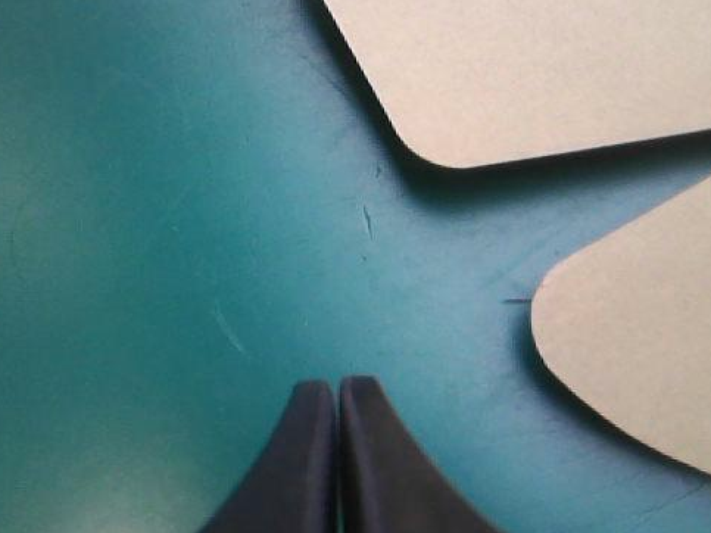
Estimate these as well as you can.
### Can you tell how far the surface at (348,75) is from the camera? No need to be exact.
The surface at (348,75) sits about 24 centimeters away.

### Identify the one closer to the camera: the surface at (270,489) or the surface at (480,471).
The nearer one is the surface at (270,489).

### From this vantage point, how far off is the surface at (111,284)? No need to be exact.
It's 23 centimeters away.

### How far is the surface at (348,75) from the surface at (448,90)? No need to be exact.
Somewhere around 3 centimeters.

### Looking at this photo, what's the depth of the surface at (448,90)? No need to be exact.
I'd say 23 centimeters.

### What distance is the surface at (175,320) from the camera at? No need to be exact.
Estimated at 23 centimeters.

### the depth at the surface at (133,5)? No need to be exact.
25 centimeters, roughly.

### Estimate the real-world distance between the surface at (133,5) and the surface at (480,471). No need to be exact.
They're about 19 centimeters apart.

